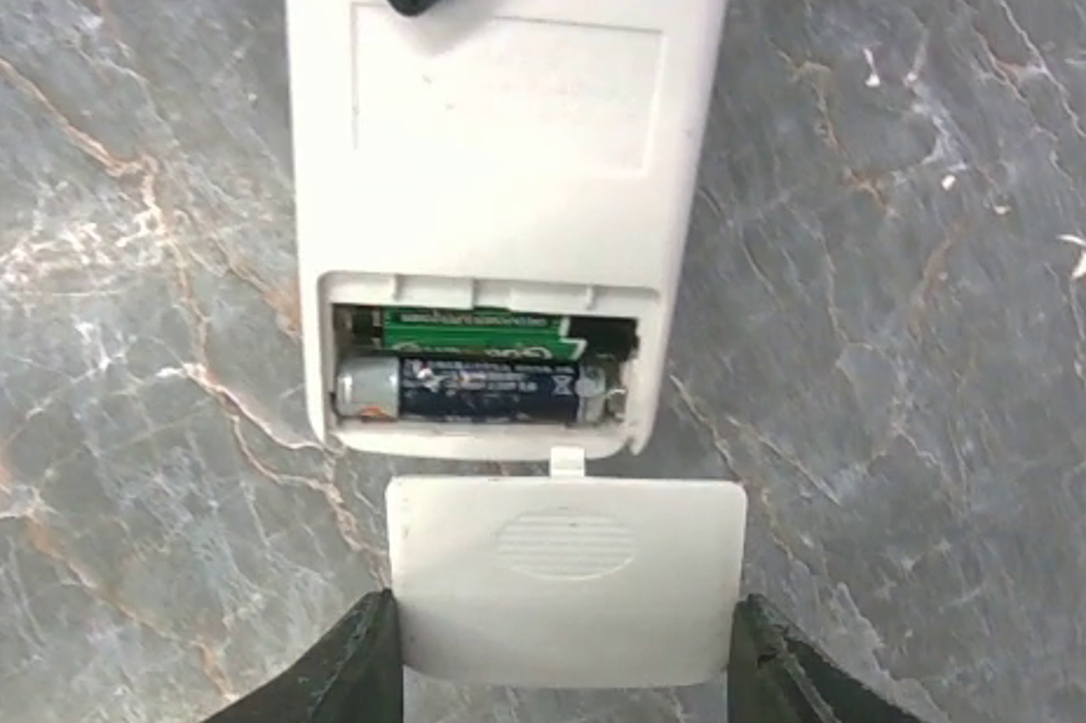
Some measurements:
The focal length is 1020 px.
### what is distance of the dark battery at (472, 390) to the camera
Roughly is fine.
~15 centimeters.

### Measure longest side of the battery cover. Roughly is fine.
~5 centimeters.

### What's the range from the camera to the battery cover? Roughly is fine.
~14 centimeters.

